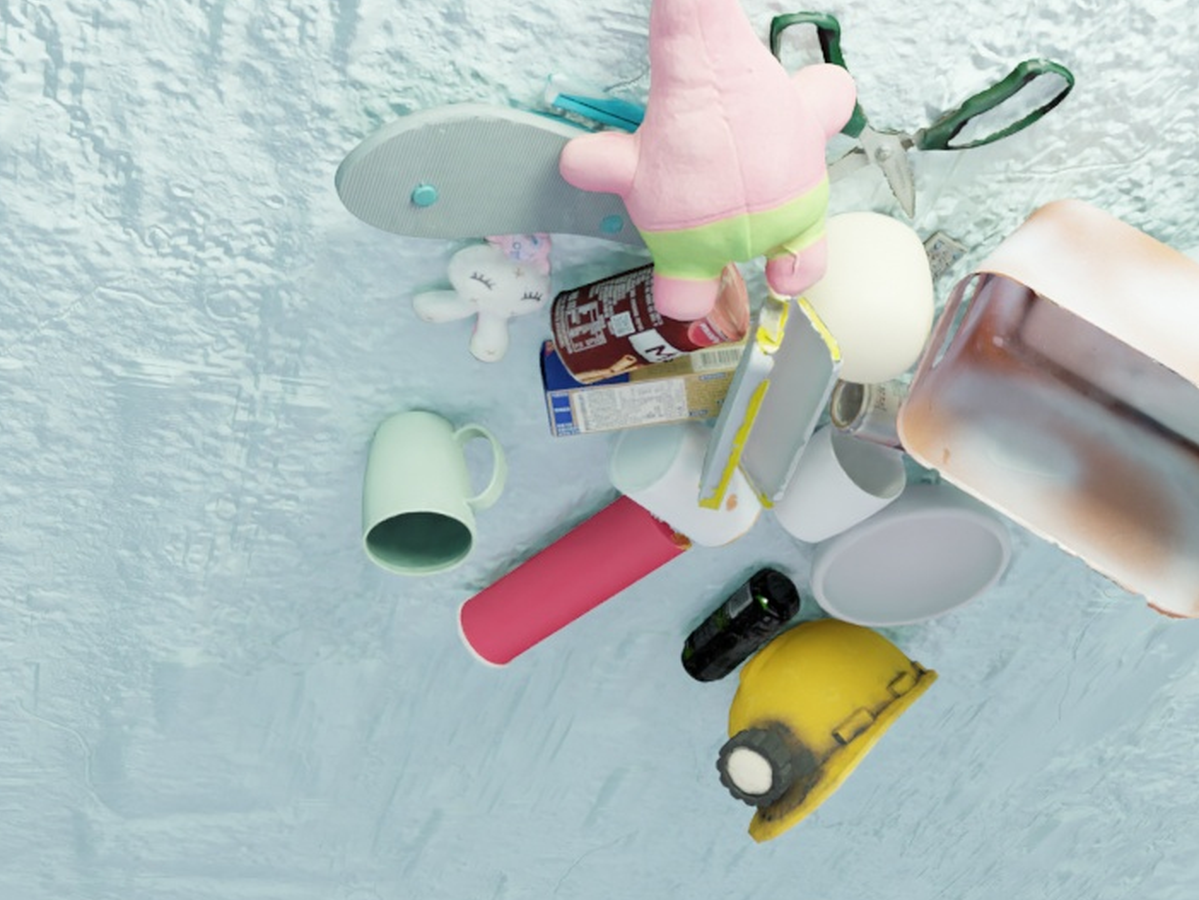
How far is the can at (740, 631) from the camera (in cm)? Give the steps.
Edges: (687, 674), (792, 580)
True span ~ 13.0 cm
Span in the image = sqrt((792 - 687)**2 + (674 - 580)**2) = 141 px
Focal length ~ 1570 px
Depth = focal length * true span / span in the image = 1570 * 13.0 / 141 = 144.8 cm
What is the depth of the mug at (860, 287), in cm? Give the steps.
Edges: (867, 211), (867, 384)
True span ~ 12.0 cm
Span in the image = 384 - 211 = 173 px
Depth = focal length * true span / span in the image = 1570 * 12.0 / 173 = 108.9 cm
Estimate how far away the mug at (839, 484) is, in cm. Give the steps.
Edges: (869, 442), (813, 543)
True span ~ 9.6 cm
Span in the image = sqrt((869 - 813)**2 + (543 - 442)**2) = 115 px
Depth = focal length * true span / span in the image = 1570 * 9.6 / 115 = 131.1 cm
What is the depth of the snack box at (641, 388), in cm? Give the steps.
Edges: (540, 367), (737, 367)
True span ~ 14.6 cm
Span in the image = 737 - 540 = 197 px
Depth = focal length * true span / span in the image = 1570 * 14.6 / 197 = 116.4 cm
